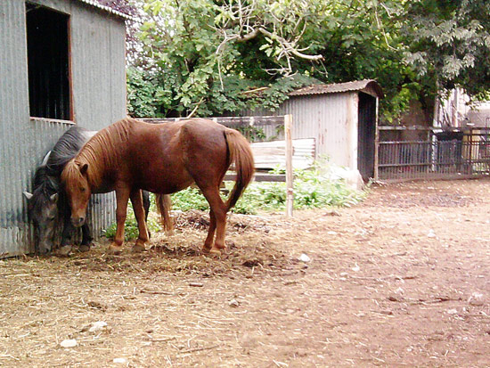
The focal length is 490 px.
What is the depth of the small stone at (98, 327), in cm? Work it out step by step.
Edges: (88, 330), (106, 322)
Physical span ≈ 13.3 cm
Span in pixels = √((106 − 88)² + (330 − 322)²) = 20 px
Distance = focal length × physical span / span in pixels = 490 × 13.3 / 20 = 325.9 cm
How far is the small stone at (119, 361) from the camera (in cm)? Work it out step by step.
Edges: (112, 360), (126, 361)
Physical span ≈ 7.9 cm
Span in pixels = √((126 − 112)² + (361 − 360)²) = 14 px
Distance = focal length × physical span / span in pixels = 490 × 7.9 / 14 = 276.5 cm
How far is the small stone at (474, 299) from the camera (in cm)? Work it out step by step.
Edges: (467, 300), (484, 299)
Physical span ≈ 13.7 cm
Span in pixels = √((484 − 467)² + (300 − 299)²) = 17 px
Distance = focal length × physical span / span in pixels = 490 × 13.7 / 17 = 394.9 cm
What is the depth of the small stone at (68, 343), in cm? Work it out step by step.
Edges: (59, 344), (77, 342)
Physical span ≈ 10.9 cm
Span in pixels = √((77 − 59)² + (344 − 342)²) = 18 px
Distance = focal length × physical span / span in pixels = 490 × 10.9 / 18 = 296.7 cm
